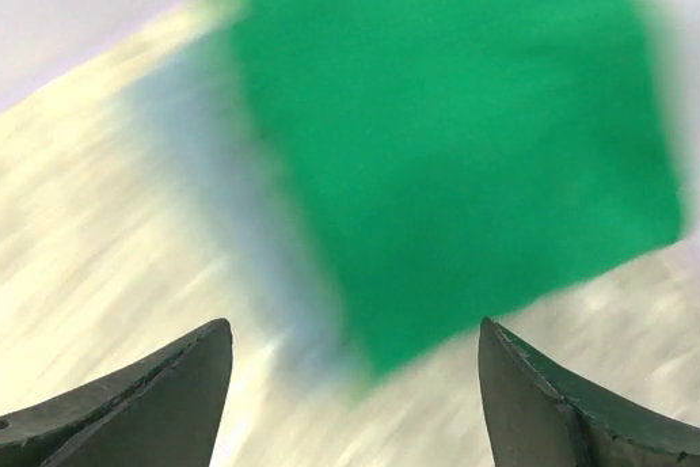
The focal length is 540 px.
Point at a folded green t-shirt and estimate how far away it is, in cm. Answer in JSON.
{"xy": [470, 136], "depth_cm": 30.8}
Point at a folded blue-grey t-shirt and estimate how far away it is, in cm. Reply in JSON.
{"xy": [191, 150], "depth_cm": 30.3}
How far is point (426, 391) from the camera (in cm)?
31.1
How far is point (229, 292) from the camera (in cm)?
29.8
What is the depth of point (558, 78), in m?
0.317
